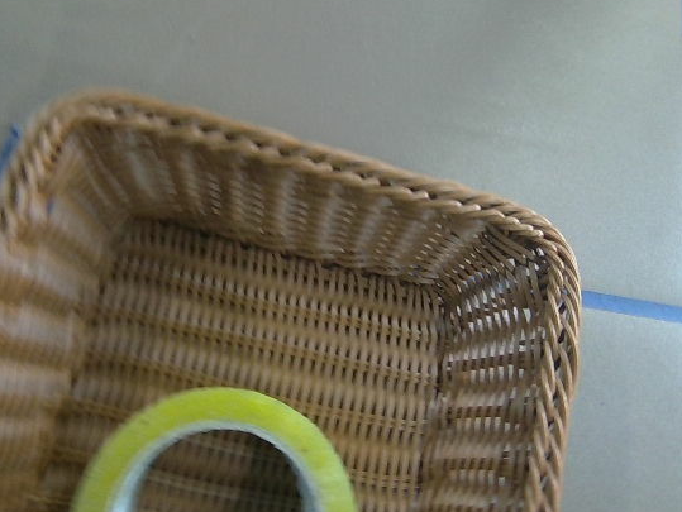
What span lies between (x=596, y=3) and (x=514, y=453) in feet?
1.017

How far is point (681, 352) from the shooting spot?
344 millimetres

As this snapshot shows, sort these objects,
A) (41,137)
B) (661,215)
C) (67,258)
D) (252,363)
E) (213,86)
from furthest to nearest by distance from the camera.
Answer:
(661,215)
(213,86)
(252,363)
(67,258)
(41,137)

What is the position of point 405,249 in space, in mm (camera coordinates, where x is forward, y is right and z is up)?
(292, 32, 3)

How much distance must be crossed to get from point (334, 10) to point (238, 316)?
19.7 centimetres

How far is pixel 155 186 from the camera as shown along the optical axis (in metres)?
0.274

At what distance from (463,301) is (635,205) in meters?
0.145

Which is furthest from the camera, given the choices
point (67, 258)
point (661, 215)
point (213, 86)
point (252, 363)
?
point (661, 215)

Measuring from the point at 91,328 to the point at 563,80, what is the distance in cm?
31.5

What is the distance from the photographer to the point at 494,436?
0.861ft

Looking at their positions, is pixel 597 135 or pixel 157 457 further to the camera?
pixel 597 135

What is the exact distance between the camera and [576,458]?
1.031 ft

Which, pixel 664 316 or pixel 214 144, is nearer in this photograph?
pixel 214 144

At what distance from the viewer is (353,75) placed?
13.77 inches

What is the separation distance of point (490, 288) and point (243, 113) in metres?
0.165

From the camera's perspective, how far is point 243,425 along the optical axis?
24.3cm

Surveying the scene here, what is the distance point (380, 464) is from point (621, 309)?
0.169 metres

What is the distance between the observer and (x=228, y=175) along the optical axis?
264 mm

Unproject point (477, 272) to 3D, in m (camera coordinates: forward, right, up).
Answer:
(0.291, 0.067, -0.008)

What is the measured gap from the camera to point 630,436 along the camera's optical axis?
12.76 inches

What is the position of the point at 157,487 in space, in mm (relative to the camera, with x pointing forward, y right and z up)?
(265, -83, -105)

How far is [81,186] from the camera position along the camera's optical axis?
25.9 centimetres
